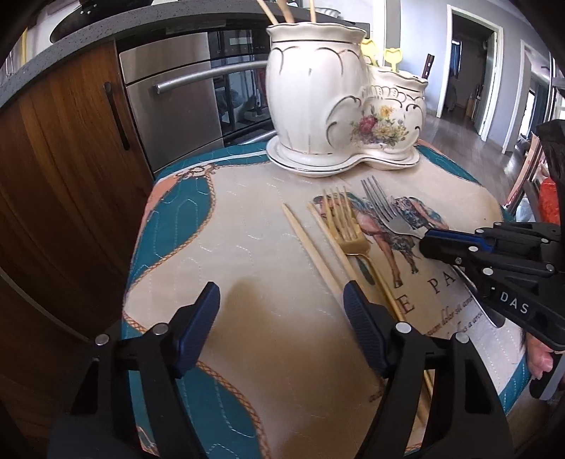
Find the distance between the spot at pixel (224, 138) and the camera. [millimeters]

Roughly 520 millimeters

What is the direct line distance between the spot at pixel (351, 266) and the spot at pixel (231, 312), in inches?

Roughly 3.4 inches

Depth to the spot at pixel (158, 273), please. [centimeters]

Roughly 14.2 centimeters

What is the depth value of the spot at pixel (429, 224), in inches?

Roughly 6.6 inches

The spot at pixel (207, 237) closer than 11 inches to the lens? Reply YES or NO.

YES

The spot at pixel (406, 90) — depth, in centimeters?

Roughly 14.5 centimeters

